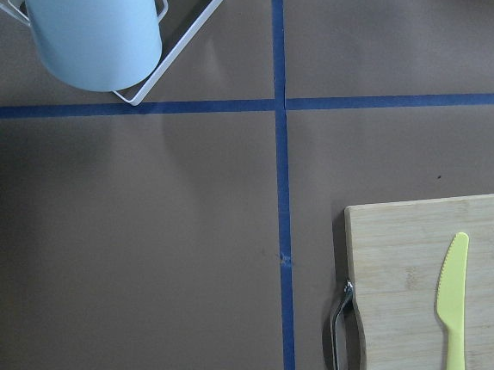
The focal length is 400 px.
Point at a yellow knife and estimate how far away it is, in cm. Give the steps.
Location: (450, 298)
Endpoints: (438, 314), (463, 315)
Span in pixels = √((463 − 438)² + (315 − 314)²) = 25 px
Real span ≈ 2.1 cm
Distance from the camera = focal length × real span ÷ span in pixels = 400 × 2.1 ÷ 25 = 33.6 cm
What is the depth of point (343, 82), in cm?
34.6
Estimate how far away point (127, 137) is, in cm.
33.8
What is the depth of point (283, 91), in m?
0.344
